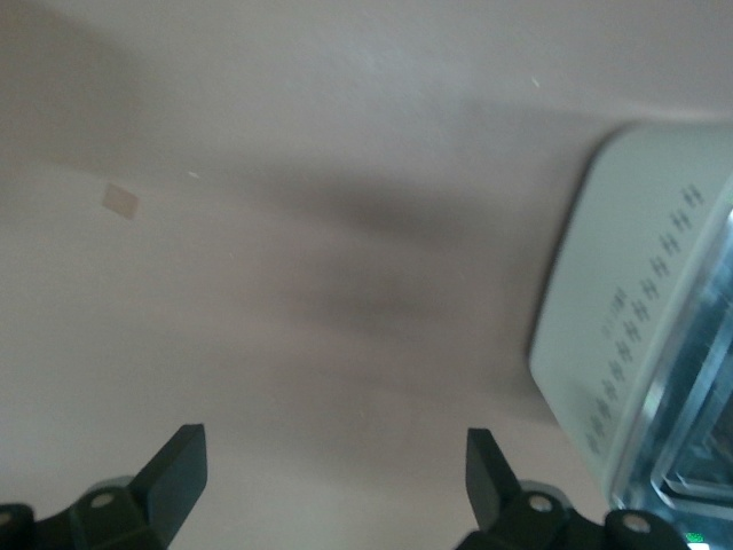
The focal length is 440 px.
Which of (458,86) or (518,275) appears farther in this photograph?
(518,275)

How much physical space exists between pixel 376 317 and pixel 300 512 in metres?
0.25

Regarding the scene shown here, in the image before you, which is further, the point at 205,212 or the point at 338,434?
the point at 338,434

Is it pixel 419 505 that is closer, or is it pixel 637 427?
pixel 637 427

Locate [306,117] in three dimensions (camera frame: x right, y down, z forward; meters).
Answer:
(-0.052, -0.131, 0.363)

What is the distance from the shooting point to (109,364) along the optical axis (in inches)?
17.25

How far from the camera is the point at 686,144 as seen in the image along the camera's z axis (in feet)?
0.83

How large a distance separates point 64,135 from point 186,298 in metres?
0.17

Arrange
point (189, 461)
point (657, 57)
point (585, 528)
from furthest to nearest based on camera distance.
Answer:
point (657, 57) → point (189, 461) → point (585, 528)

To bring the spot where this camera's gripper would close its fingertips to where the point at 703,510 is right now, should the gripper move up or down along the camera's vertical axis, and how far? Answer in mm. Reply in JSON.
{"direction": "down", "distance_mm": 70}

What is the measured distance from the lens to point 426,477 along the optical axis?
1.521ft

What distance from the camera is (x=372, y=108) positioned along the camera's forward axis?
1.177 feet

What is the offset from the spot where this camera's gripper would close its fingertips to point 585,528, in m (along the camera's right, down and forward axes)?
(0.061, -0.001, -0.062)

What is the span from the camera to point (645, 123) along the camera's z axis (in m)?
0.35

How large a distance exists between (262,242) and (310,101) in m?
0.13

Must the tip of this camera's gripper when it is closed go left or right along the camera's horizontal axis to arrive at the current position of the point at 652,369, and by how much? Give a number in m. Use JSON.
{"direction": "right", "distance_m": 0.162}

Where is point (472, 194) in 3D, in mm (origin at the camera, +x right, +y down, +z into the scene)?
(87, -70, 375)

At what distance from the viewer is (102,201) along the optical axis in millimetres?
390

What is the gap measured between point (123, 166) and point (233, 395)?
23.6 cm

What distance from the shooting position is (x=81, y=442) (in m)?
0.47

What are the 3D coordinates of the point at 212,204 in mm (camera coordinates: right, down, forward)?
(-137, -63, 387)

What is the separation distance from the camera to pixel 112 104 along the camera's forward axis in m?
0.37

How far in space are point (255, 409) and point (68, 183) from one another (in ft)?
0.89

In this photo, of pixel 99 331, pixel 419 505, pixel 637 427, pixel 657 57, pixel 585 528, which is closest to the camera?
pixel 585 528

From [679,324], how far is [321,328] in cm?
28.2

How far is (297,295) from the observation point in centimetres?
40.8

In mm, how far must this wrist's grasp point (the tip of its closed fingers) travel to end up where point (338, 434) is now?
307
